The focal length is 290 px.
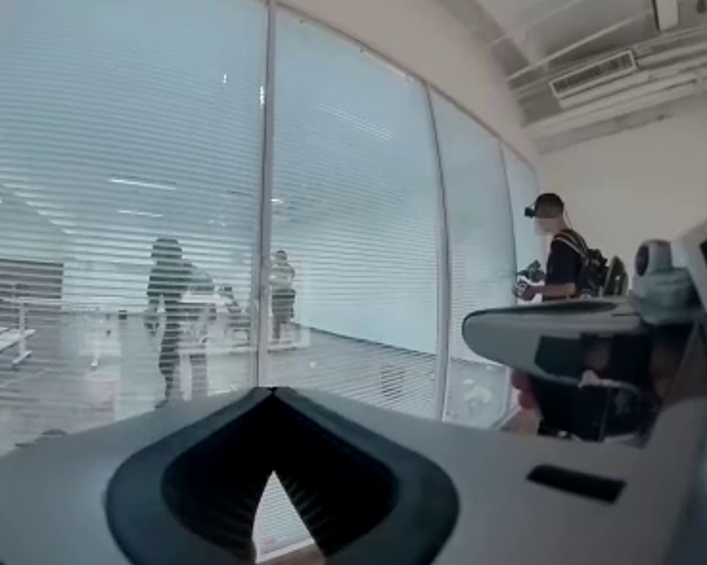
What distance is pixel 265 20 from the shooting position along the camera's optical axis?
873 mm

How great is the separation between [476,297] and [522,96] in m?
2.874

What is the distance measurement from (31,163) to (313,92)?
1.021 meters

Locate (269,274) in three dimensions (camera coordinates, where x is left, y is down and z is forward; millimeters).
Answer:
(262, -22, 883)

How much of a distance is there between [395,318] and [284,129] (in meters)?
0.892

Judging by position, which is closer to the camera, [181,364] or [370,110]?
[181,364]

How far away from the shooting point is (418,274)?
1.401 metres

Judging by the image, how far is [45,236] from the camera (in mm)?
444

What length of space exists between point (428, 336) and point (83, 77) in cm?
170.0

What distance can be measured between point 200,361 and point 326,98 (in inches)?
43.45

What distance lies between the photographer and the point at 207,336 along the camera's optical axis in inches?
29.71

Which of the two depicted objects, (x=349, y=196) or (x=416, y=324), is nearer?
(x=349, y=196)

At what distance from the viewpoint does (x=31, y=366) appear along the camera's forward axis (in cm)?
42.2

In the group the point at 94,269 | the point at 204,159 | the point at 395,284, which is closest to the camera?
the point at 94,269

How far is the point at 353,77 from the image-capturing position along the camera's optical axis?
118.0cm

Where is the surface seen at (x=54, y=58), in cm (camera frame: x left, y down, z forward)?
(79.9, -64.6, 38.5)

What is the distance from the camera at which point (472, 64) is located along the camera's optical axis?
7.175 ft

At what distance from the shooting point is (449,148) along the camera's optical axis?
5.511 ft

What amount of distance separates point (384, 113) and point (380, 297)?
34.39 inches

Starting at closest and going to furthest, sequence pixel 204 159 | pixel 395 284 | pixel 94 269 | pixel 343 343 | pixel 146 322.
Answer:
pixel 94 269 → pixel 146 322 → pixel 204 159 → pixel 343 343 → pixel 395 284

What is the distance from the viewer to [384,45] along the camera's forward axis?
136.1cm

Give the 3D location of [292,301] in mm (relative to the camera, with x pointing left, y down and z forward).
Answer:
(199, 65, 944)

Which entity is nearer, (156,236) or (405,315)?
(156,236)
